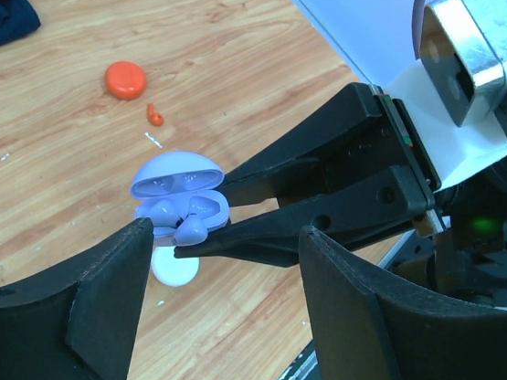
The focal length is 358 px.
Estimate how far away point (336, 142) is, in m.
0.178
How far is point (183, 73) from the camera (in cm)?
48.1
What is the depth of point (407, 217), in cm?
15.3
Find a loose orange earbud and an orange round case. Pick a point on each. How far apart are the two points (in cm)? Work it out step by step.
Loose orange earbud: at (154, 115), depth ≈ 43.0 cm
Orange round case: at (124, 80), depth ≈ 42.3 cm
Gap in the image plane ≈ 5.4 cm
Depth gap = 43.0 − 42.3 = 0.7 cm
Straight-line distance = √(gap in the image plane² + depth gap²) = √(5.4² + 0.7²) = 5.4 cm
